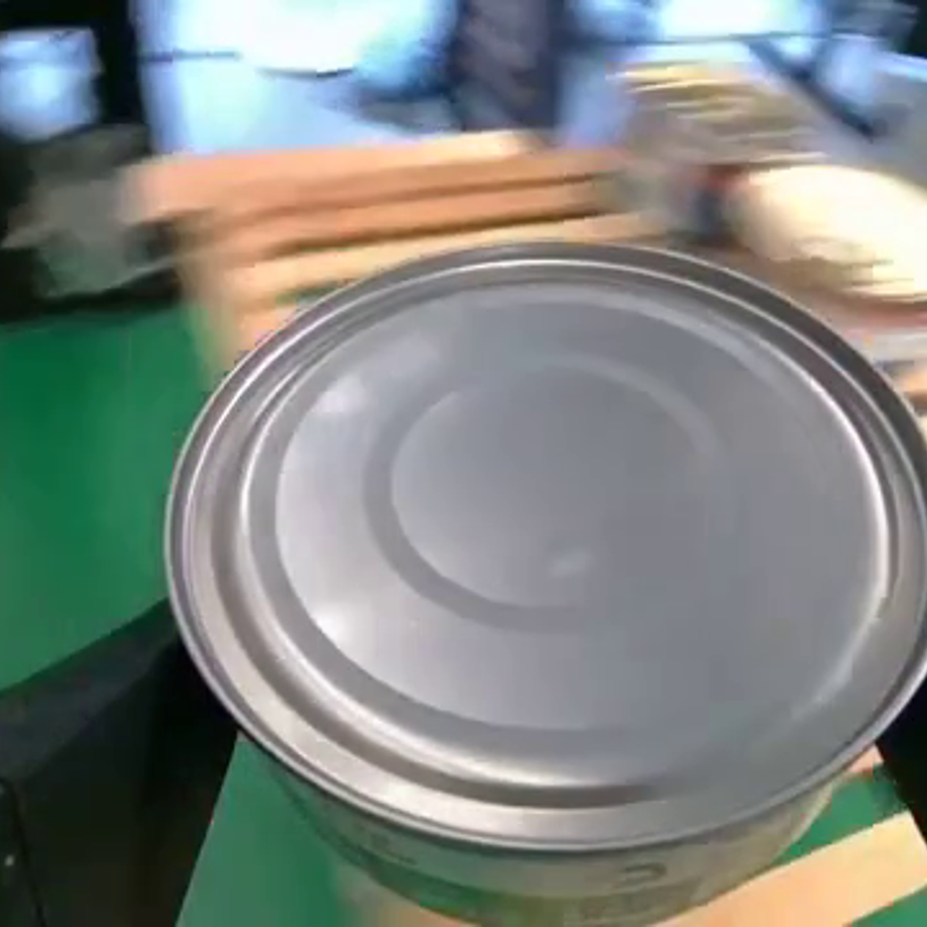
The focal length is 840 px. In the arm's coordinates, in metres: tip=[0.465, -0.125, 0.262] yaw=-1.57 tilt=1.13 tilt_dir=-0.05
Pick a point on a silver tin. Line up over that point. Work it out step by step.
Silver tin: pixel (562, 567)
Spot straight below the gripper: (553, 609)
Gap right in the image ≈ -0.004 m
Gap up in the image ≈ -0.011 m (measured parallel to the ground, though from here the point appears above the landing spot)
Image right, in the arm's axes = (cos(yaw), sin(yaw)) = (cos(-1.57), sin(-1.57)) = (0.001, -1.000)
Image up, in the arm's axes = (-sin(yaw), cos(yaw)) = (1.000, 0.001)
Move = gap right · image right + gap up · image up = -0.004 · (0.001, -1.000) + (-0.011) · (1.000, 0.001) = (-0.011, 0.004) m
Goal = tip + move = (0.465, -0.125) + (-0.011, 0.004) = (0.454, -0.121) m
Length of the move = √((-0.011)² + 0.004²) = 0.012 m
Lined up to begin with (within 0.02 m)? 0.012 < 0.02, so yes
